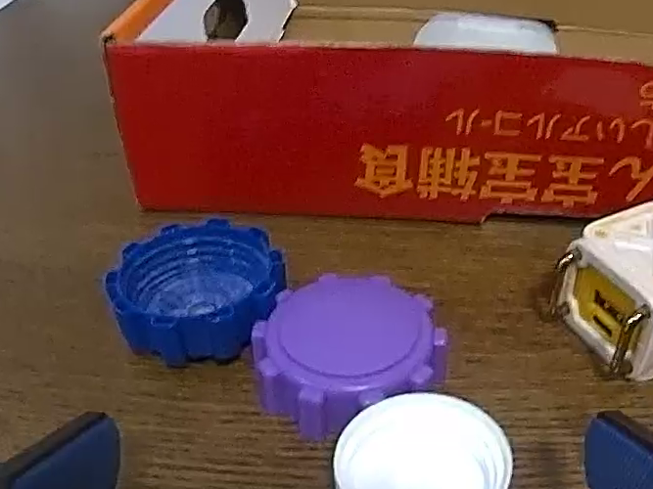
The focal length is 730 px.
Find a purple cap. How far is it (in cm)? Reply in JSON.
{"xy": [348, 349], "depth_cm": 19.3}
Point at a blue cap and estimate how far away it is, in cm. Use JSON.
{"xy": [194, 288], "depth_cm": 22.3}
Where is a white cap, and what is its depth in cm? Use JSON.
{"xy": [424, 484], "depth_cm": 15.9}
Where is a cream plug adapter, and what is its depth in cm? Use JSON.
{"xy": [652, 304], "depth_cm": 18.5}
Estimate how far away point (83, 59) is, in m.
0.419
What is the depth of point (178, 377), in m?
0.209
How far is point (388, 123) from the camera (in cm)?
24.3
